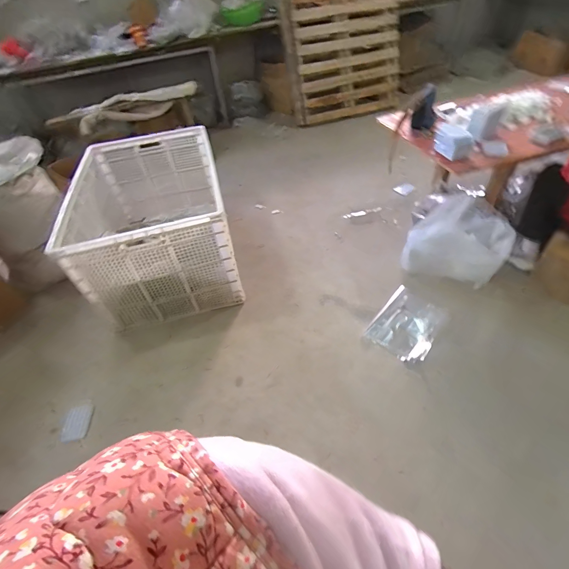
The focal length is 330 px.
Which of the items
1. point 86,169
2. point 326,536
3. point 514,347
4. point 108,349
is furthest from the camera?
point 86,169

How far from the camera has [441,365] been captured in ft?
4.243

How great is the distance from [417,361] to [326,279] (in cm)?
60.1

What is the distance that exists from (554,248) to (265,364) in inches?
53.86

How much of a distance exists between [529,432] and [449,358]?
336 millimetres

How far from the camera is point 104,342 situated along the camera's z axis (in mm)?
1520

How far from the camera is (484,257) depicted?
1.408 meters

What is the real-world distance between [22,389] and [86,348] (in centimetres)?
32.4

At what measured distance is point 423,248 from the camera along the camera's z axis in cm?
155.4

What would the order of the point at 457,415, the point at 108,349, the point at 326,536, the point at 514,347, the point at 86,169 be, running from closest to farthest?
the point at 326,536 < the point at 457,415 < the point at 514,347 < the point at 108,349 < the point at 86,169

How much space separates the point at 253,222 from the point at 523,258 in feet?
4.883

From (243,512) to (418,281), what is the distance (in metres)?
1.589

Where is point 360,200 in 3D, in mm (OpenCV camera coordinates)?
(514, -567, 2205)

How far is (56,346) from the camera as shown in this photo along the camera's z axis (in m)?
1.530

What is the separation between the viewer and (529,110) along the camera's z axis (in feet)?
5.341

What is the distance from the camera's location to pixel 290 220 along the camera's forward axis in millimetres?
2143

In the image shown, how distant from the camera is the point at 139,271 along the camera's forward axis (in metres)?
1.369

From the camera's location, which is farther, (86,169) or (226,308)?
(86,169)

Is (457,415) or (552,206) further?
(552,206)

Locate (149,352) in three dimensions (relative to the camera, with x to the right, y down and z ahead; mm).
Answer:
(-617, 313, 1496)

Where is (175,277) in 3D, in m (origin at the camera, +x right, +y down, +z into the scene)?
(-0.486, -0.030, 1.452)

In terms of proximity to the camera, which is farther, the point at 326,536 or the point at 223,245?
the point at 223,245

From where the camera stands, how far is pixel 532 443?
110.9cm
